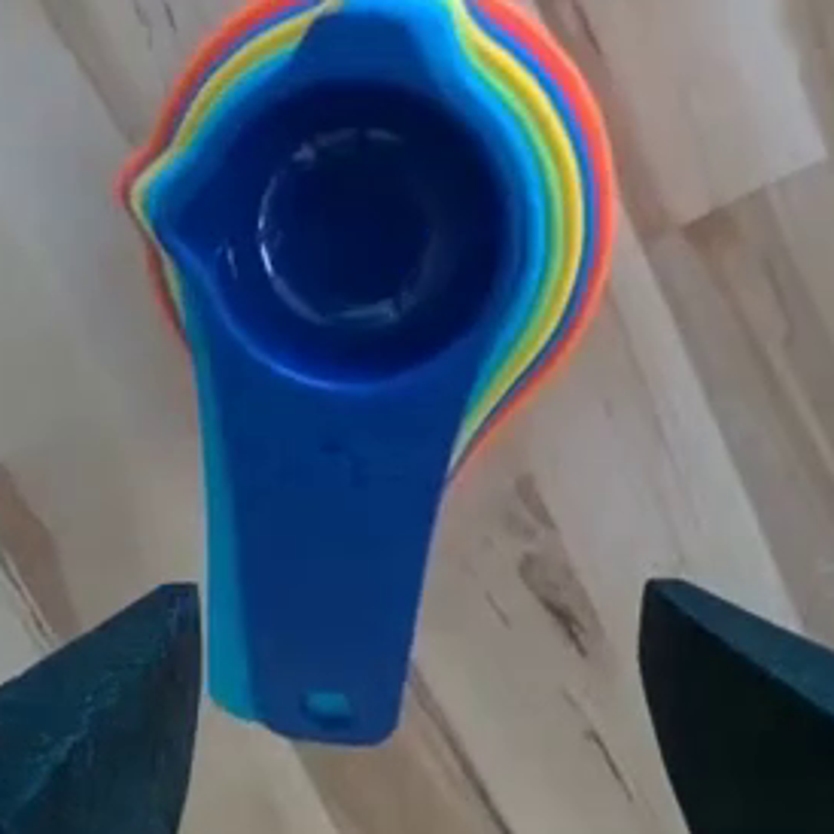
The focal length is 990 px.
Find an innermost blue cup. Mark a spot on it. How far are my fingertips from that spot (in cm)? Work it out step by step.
Where the fingertips would meet: pixel (434, 622), depth ≈ 10.9 cm
Innermost blue cup: pixel (342, 220), depth ≈ 17.0 cm
Forward = object depth - fingertip depth = 17.0 - 10.9 = 6.1 cm
Right of the fingertips ≈ -1.0 cm
Down from the fingertips ≈ -5.9 cm
Distance = sqrt(forward^2 + right^2 + down^2) = sqrt(6.1^2 + (-1.0)^2 + (-5.9)^2) = 8.5 cm
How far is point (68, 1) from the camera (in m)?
0.226
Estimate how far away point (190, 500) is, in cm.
25.3
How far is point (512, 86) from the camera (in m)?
0.159
